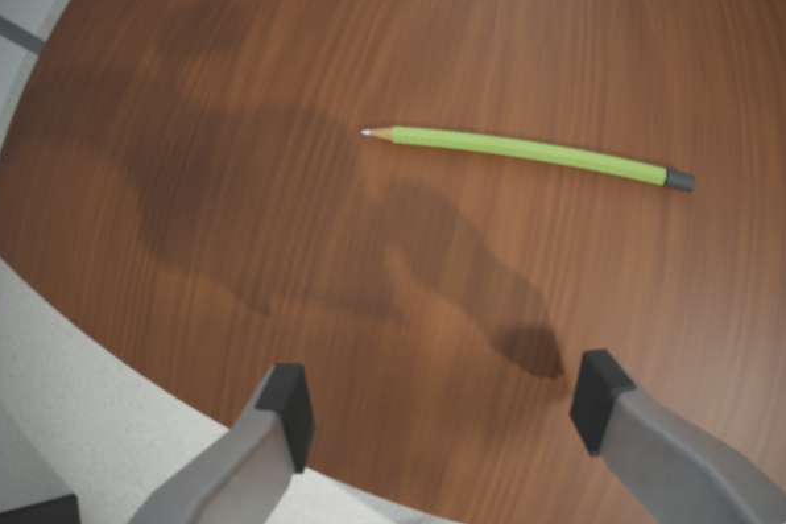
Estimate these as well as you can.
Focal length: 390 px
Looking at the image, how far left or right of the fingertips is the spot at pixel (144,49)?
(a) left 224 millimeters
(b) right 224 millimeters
(a) left 224 millimeters
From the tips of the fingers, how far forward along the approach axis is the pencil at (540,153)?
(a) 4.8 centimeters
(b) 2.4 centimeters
(a) 4.8 centimeters
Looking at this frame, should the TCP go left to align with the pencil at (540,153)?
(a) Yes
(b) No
(b) No
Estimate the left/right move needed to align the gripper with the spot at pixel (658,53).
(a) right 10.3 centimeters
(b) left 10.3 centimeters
(a) right 10.3 centimeters
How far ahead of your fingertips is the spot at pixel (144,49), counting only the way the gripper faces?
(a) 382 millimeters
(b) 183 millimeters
(b) 183 millimeters
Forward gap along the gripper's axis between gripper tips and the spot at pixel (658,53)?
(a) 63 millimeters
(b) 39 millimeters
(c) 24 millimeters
(a) 63 millimeters
